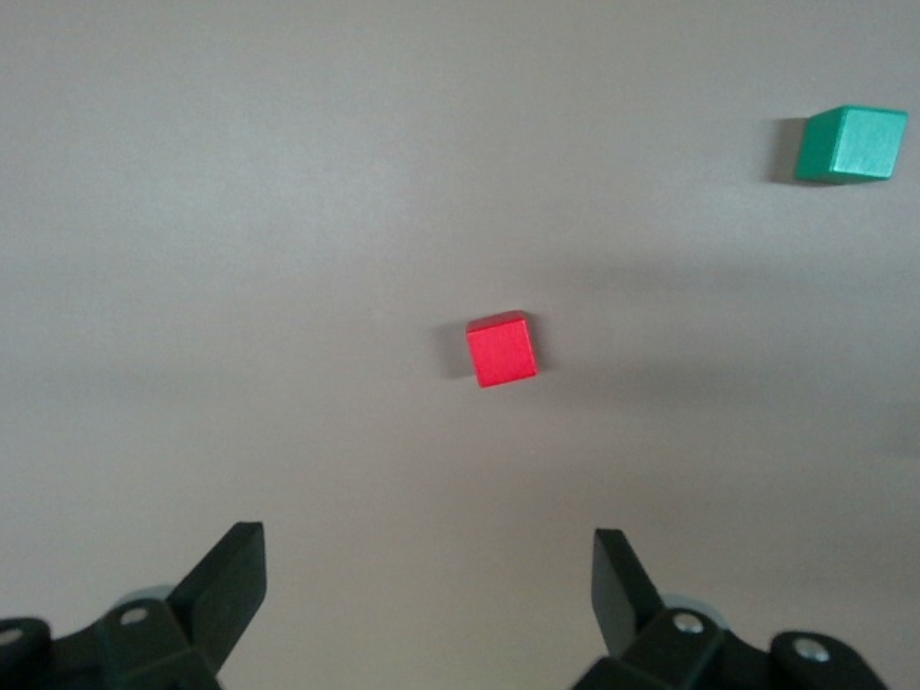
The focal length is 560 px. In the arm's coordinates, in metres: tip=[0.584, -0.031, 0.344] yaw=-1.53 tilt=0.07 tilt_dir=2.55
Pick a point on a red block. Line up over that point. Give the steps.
Red block: pixel (496, 338)
Where the gripper would land: (468, 364)
Error right in the picture ≈ 0.025 m
Error up in the picture ≈ 0.030 m
Picture right, in the arm's axes = (cos(yaw), sin(yaw)) = (cos(-1.53), sin(-1.53)) = (0.041, -0.999)
Picture up, in the arm's axes = (-sin(yaw), cos(yaw)) = (0.999, 0.041)
Move = error right * picture right + error up * picture up = 0.025 * (0.041, -0.999) + 0.030 * (0.999, 0.041) = (0.031, -0.024) m
Target = tip + move = (0.584, -0.031) + (0.031, -0.024) = (0.615, -0.055) m
Distance to move = sqrt(0.031^2 + (-0.024)^2) = 0.039 m
Lined up already (within 0.02 m)? 0.039 >= 0.02, so no
